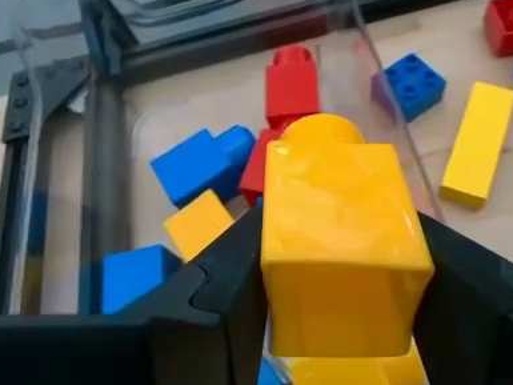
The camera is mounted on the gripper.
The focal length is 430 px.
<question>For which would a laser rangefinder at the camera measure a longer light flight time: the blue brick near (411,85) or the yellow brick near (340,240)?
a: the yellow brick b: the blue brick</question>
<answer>b</answer>
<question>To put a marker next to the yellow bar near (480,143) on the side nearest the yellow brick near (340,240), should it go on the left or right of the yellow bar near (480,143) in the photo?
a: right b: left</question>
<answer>b</answer>
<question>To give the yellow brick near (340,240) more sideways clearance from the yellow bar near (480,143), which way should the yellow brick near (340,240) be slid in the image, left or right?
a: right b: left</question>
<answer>b</answer>
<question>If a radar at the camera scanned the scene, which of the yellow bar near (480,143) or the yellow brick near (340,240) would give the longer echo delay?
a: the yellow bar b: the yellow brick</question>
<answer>a</answer>
